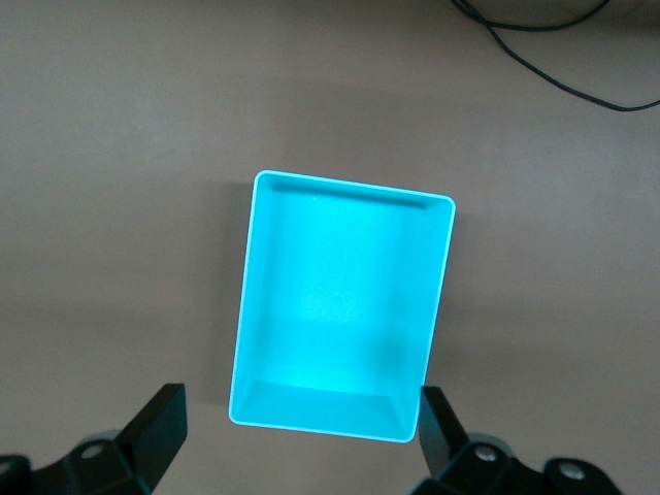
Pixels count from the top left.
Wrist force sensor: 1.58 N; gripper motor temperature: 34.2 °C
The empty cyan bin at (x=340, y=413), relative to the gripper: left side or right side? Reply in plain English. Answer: To grasp the empty cyan bin at (x=340, y=413), the jaws have to slide right.
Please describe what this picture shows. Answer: The picture shows an empty, bright blue rectangular container on a plain greyish surface, with two black gripper fingers at the lower edge and a dark cable at the upper right.
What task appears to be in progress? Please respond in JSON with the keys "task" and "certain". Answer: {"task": "approaching or handling a blue container with a gripper", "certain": false}
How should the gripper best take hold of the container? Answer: Grasp it gently by one of its side walls at the rim.
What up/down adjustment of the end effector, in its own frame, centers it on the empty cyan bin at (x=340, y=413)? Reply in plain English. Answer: According to the wrist camera, the empty cyan bin at (x=340, y=413) sits relative to the claw's center line at 8.1 inches down.
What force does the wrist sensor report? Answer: 1.58 N
